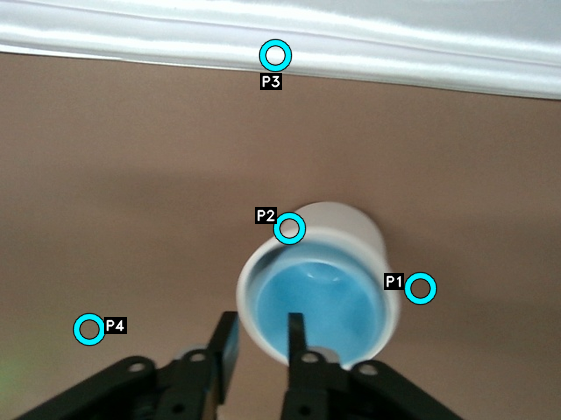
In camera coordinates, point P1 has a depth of 27.7 centimetres.
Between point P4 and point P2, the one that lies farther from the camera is point P4.
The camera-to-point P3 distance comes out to 24.6 centimetres.
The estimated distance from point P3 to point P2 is 12.7 centimetres.
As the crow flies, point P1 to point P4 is 31.9 centimetres.
